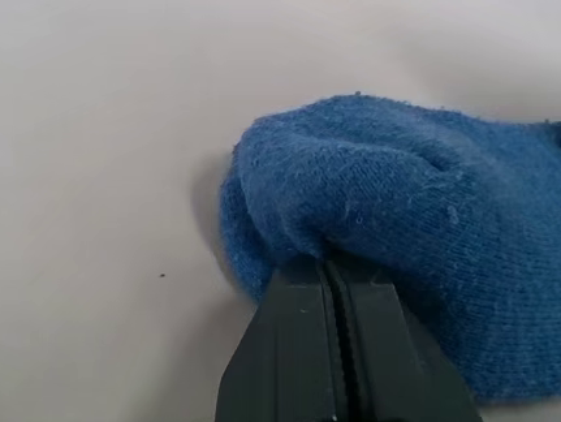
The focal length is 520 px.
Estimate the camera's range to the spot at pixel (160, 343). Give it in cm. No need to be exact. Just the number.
9

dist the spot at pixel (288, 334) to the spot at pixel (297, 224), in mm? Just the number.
26

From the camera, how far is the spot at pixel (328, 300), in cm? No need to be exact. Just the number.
8

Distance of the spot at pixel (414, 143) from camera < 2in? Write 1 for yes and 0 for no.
0

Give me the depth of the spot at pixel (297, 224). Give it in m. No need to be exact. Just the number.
0.09

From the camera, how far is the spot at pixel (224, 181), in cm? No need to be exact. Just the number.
13

